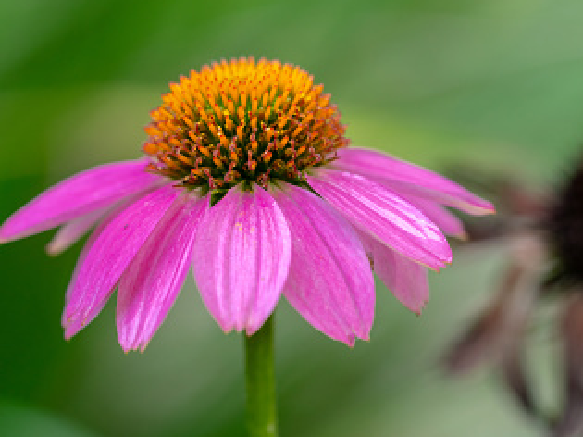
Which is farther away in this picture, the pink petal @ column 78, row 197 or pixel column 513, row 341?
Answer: Pixel column 513, row 341
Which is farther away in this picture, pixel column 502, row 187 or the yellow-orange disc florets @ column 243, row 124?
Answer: Pixel column 502, row 187
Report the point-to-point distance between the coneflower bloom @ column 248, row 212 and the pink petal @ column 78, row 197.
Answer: About 3.0 centimetres
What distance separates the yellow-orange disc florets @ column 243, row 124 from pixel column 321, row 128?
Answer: About 1.3 centimetres
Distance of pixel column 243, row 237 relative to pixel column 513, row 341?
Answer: About 12.0 centimetres
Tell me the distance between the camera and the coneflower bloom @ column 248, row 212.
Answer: About 22.8 centimetres
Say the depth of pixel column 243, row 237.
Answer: About 22.2 centimetres
